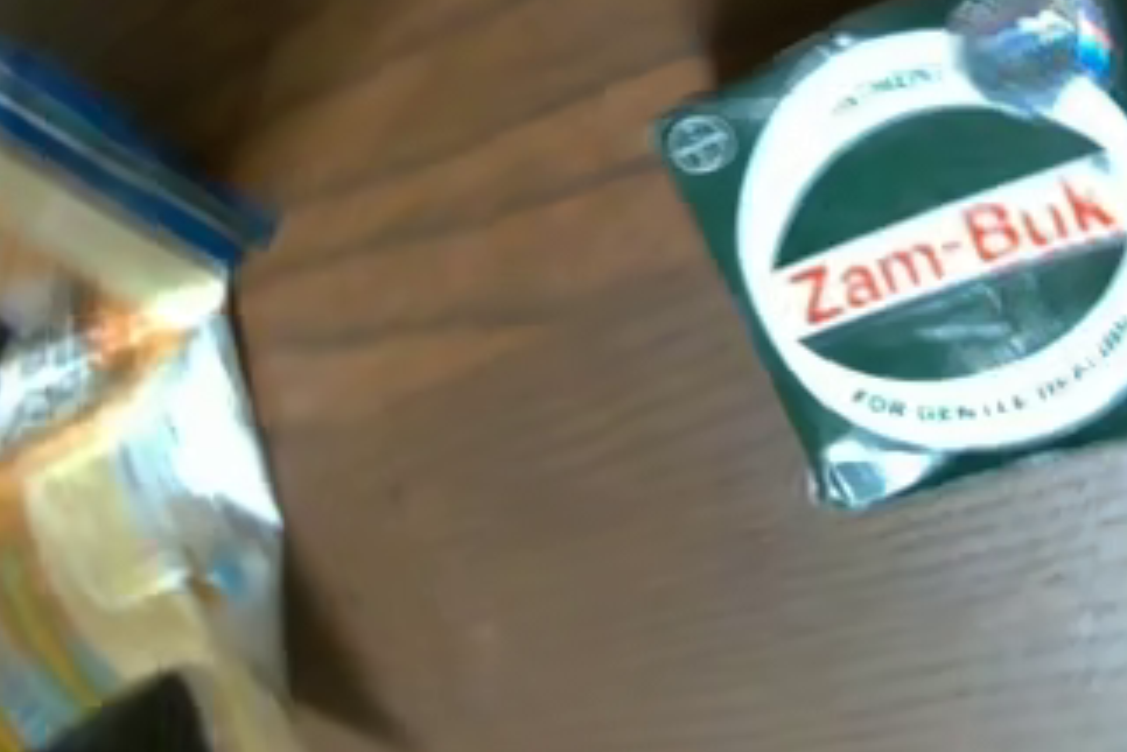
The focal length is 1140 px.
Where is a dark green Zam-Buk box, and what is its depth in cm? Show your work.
Position in the image: (946, 187)
Edges: (879, 3), (1049, 448)
Size in pixels = √((1049 − 879)² + (448 − 3)²) = 476 px
True size ≈ 6.0 cm
Depth = focal length × true size ÷ size in pixels = 1140 × 6.0 ÷ 476 = 14.4 cm
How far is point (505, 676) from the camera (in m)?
0.248
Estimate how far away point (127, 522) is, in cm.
23.8
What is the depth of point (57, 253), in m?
0.164
